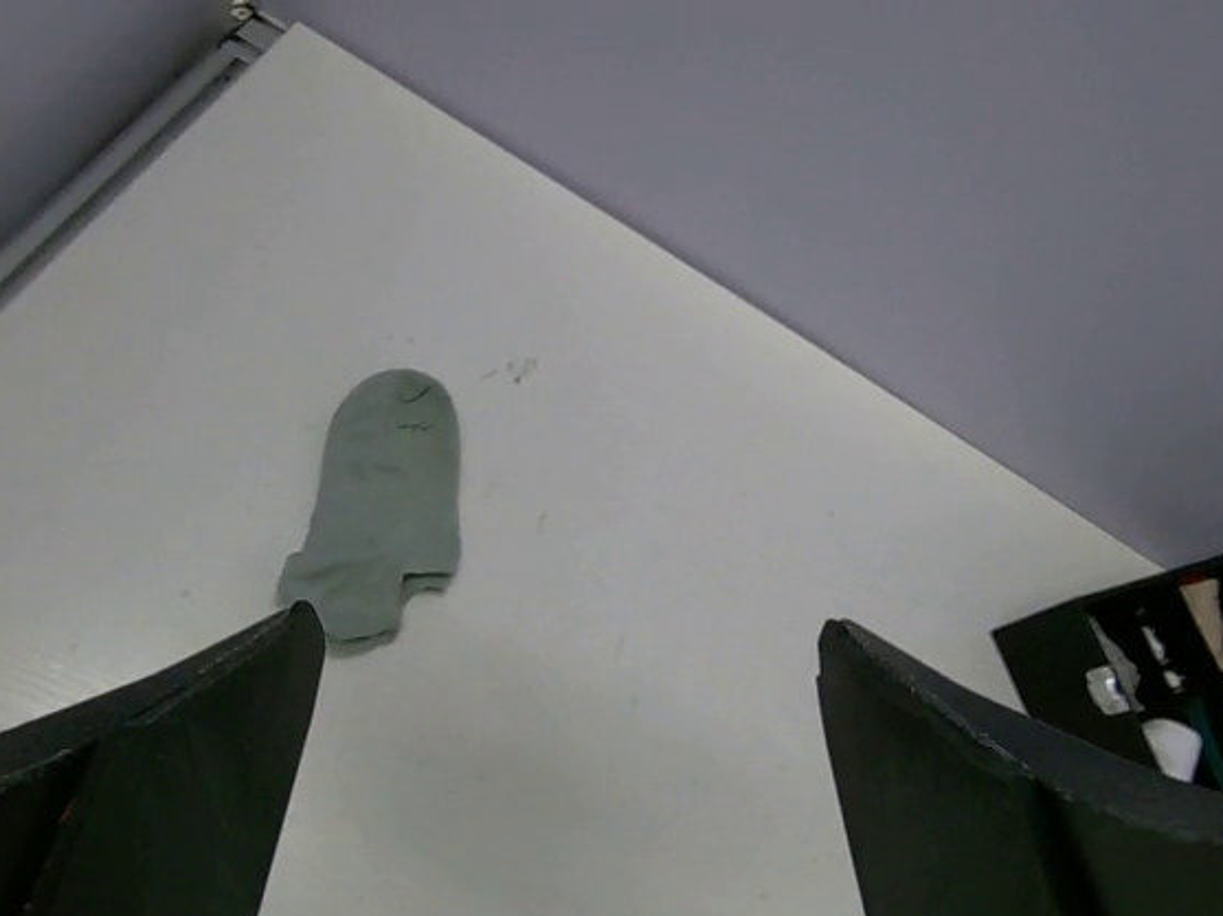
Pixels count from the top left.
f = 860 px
Does the grey sock measure under 10 centimeters across?
Answer:
yes
If the camera stays put, does the grey sock need to go right or left to end up horizontally centred?
Answer:
right
